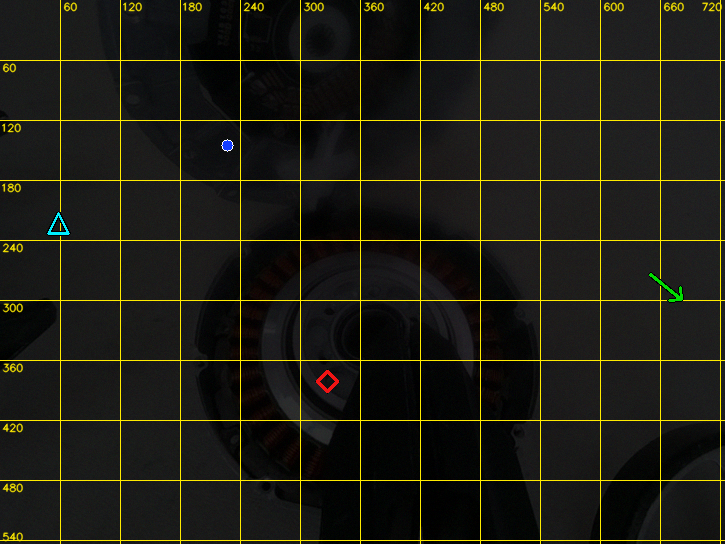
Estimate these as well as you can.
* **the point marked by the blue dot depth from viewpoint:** 0.11 metres
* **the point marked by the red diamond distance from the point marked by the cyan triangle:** 0.12 metres
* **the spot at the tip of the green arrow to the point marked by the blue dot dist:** 0.18 metres
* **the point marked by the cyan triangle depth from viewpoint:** 0.16 metres
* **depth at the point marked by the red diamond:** 0.12 metres
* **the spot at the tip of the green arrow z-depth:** 0.18 metres
